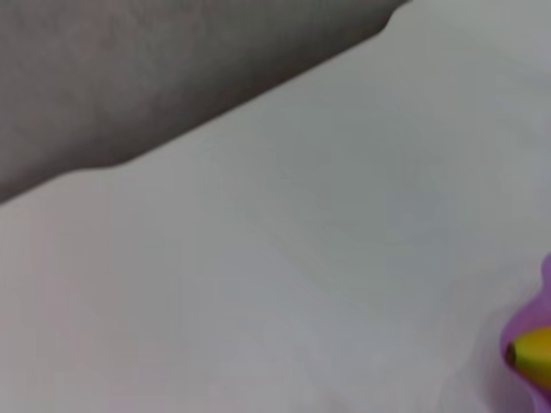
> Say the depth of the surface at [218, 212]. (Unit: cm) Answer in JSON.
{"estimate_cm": 42.7}
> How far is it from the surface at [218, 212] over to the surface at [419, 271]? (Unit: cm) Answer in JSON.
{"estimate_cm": 16.3}
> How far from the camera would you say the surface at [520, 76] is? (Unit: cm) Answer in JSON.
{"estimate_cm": 49.2}
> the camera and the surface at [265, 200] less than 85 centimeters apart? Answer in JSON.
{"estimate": true}
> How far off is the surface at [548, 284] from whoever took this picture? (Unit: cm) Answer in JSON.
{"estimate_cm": 36.1}
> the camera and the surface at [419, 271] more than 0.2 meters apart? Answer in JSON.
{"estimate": true}
